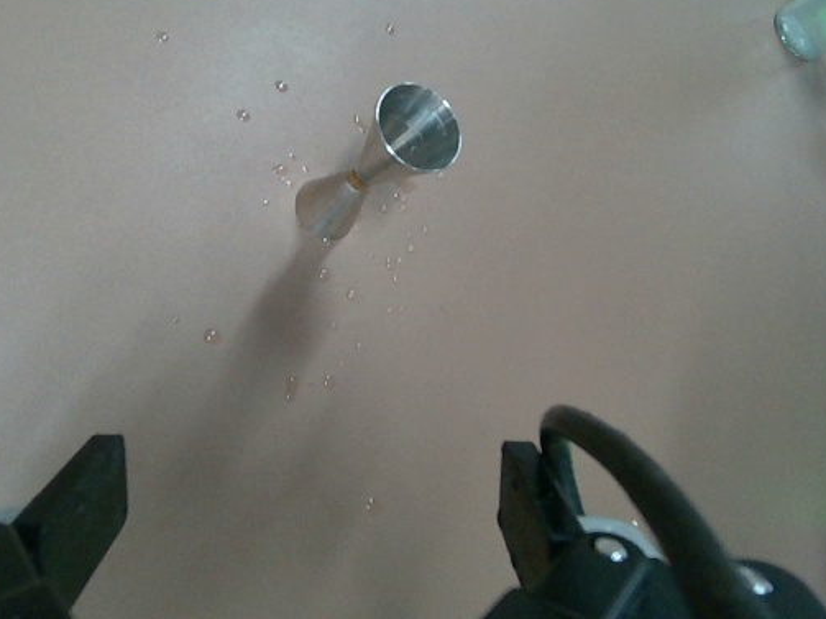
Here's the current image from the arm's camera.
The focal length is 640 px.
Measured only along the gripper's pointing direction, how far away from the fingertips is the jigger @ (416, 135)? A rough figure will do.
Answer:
roughly 17 centimetres
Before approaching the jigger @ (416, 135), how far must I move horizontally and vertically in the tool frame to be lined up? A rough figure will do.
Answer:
right by 4 centimetres / up by 10 centimetres
